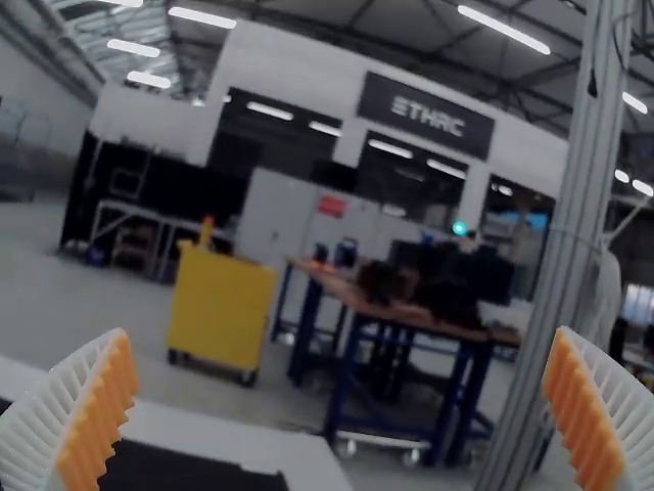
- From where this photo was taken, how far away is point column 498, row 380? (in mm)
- The camera is 5886 mm from point column 498, row 380.
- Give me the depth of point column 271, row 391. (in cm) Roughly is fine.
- About 388 cm from the camera.
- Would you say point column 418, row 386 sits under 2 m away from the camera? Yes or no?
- No
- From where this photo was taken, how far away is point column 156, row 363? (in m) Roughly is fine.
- The depth is 3.67 m.
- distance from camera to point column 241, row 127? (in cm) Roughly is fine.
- That's 668 cm.
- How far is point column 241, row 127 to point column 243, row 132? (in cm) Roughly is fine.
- Straight line: 7 cm.
